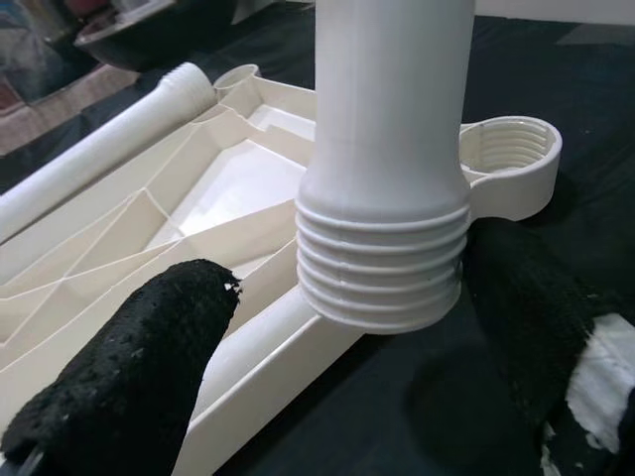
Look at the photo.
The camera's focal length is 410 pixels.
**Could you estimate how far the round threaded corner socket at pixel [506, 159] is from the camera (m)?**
The camera is 0.215 metres from the round threaded corner socket at pixel [506, 159].

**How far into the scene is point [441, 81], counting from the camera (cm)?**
Looks like 7.8 centimetres.

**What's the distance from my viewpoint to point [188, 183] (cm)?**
The camera is 32.6 centimetres from point [188, 183].

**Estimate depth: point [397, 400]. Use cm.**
That's 15.4 centimetres.

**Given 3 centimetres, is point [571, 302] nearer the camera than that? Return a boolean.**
False

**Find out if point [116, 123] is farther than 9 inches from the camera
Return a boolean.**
True

